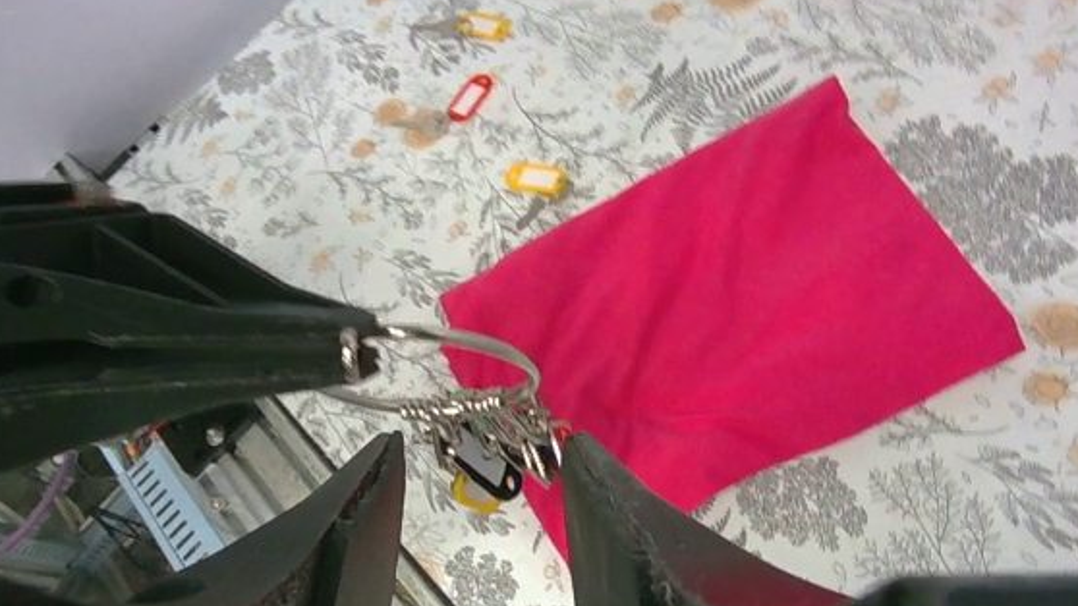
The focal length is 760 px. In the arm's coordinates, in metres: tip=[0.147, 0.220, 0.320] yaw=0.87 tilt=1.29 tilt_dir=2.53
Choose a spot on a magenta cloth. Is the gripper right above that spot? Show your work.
Magenta cloth: pixel (765, 298)
Spot straight below the gripper: (671, 596)
Error right in the picture ≈ 0.074 m
Error up in the picture ≈ 0.168 m
Picture right, in the arm's axes = (cos(yaw), sin(yaw)) = (cos(0.87), sin(0.87)) = (0.645, 0.764)
Picture up, in the arm's axes = (-sin(yaw), cos(yaw)) = (-0.764, 0.645)
Move = error right · picture right + error up · picture up = 0.074 · (0.645, 0.764) + 0.168 · (-0.764, 0.645) = (-0.081, 0.165) m
Target = tip + move = (0.147, 0.220) + (-0.081, 0.165) = (0.066, 0.385) m
Distance to move = √((-0.081)² + 0.165²) = 0.184 m
Lined up (within 0.02 m)? 0.184 ≥ 0.02, so no
